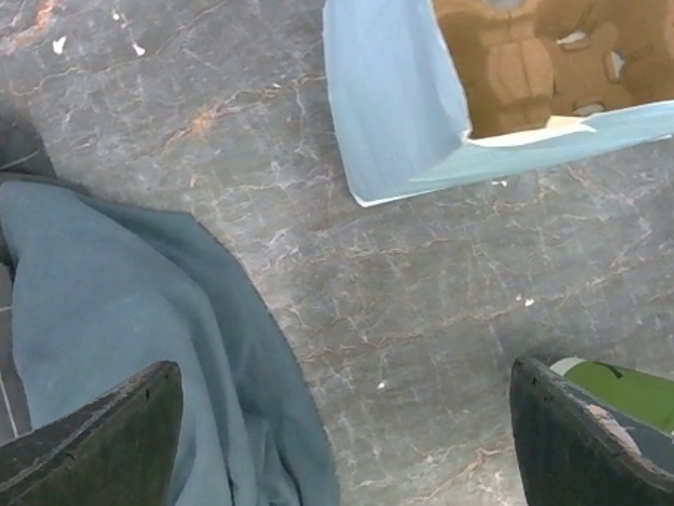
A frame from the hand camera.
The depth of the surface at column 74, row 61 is 40.0 cm.
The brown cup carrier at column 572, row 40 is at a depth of 41.4 cm.
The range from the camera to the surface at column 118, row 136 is 40.1 cm.
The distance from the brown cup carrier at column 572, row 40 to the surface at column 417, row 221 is 15.3 cm.
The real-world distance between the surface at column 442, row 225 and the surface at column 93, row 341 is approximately 22.2 cm.
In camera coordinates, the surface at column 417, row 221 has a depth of 41.2 cm.
